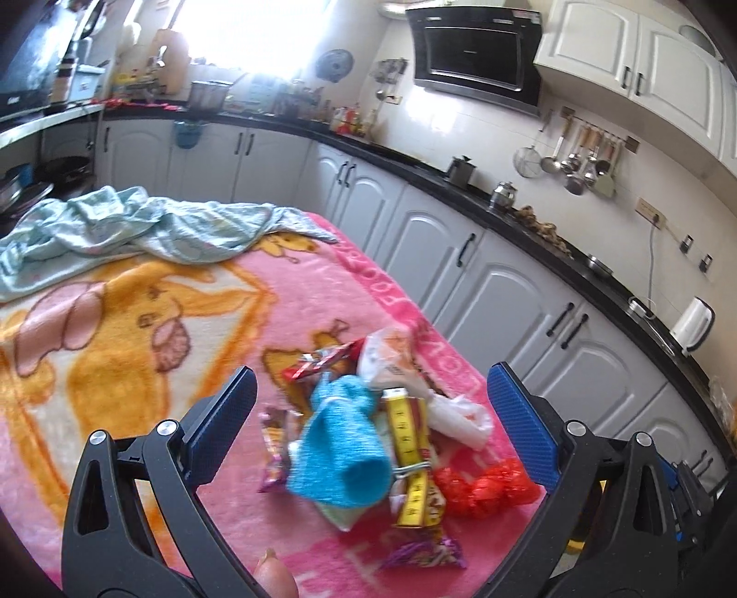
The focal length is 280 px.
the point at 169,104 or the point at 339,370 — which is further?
the point at 169,104

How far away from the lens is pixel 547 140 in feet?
3.497

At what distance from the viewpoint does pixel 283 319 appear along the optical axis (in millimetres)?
367

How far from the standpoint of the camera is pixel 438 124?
1531 millimetres

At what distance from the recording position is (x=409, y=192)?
3.567ft

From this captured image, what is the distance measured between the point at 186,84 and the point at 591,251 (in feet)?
8.168

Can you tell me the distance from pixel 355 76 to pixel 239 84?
96.1 centimetres

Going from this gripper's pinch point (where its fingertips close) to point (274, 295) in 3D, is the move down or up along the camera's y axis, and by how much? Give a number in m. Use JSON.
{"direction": "up", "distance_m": 0.031}

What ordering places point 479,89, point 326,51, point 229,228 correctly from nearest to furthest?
1. point 229,228
2. point 479,89
3. point 326,51

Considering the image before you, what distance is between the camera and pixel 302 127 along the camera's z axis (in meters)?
1.609

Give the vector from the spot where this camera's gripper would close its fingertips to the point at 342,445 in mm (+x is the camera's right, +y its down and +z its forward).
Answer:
(-17, 67, 38)

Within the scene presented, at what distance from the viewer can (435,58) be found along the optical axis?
1.271m

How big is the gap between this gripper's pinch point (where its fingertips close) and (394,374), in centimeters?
14.7

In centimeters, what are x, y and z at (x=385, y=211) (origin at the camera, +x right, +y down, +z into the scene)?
(7.4, -35.2, 119.4)

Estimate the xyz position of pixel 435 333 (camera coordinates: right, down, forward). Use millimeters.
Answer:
(116, 70, 479)

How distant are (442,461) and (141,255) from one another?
1.654ft

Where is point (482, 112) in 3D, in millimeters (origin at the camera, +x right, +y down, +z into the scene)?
(653, -1039, 1298)

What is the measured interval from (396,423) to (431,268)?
2.883 ft

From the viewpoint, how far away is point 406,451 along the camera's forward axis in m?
0.206

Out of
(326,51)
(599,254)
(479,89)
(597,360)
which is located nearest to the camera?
(597,360)

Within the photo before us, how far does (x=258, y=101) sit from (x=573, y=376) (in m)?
2.344

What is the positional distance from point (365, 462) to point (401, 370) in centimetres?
12.7

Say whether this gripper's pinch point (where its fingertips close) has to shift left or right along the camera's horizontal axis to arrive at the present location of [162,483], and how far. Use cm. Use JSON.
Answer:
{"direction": "left", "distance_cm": 4.8}

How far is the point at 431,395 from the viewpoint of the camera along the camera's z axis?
288 mm

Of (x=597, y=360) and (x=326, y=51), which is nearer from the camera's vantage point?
(x=597, y=360)

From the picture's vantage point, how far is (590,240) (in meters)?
1.002

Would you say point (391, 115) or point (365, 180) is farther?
point (391, 115)
